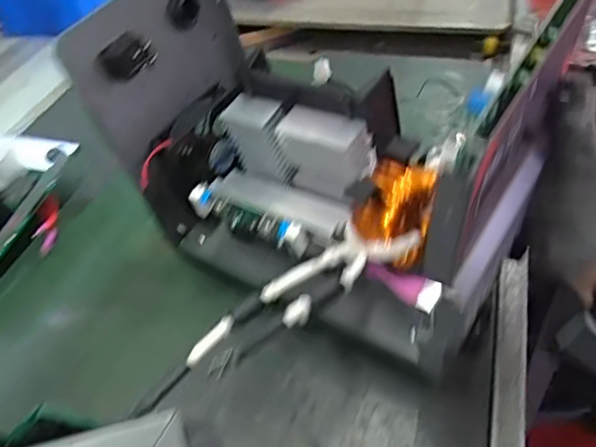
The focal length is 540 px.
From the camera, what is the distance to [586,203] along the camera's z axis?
34.5 centimetres

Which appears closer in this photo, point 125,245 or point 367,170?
point 367,170

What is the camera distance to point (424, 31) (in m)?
0.809

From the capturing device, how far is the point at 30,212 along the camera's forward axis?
0.551 metres

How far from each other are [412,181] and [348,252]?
2.63 inches

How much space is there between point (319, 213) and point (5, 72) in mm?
633

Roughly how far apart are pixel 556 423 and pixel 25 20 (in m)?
1.048

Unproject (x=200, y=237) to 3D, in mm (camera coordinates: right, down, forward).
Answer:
(-93, 13, 516)

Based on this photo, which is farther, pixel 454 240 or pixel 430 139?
pixel 430 139

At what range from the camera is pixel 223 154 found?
0.482 meters

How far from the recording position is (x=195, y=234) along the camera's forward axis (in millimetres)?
517

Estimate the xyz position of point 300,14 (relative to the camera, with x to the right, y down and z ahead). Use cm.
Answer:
(0.4, -38.9, 99.9)

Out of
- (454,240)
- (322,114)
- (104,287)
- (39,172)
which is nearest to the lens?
(454,240)

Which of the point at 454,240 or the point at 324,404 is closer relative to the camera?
the point at 454,240

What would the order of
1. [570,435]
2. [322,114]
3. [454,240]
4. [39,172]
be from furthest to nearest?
1. [570,435]
2. [39,172]
3. [322,114]
4. [454,240]

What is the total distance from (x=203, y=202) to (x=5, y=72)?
55.5 centimetres

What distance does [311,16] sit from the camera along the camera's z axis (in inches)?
39.59

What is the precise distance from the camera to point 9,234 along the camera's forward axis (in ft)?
1.747

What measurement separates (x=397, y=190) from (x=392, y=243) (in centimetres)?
3.8

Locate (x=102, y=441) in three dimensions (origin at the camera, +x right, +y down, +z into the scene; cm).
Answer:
(-8.7, 9.7, 24.4)

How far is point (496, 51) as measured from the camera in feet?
2.625

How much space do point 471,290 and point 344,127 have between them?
0.505ft

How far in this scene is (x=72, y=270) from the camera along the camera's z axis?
0.520 metres
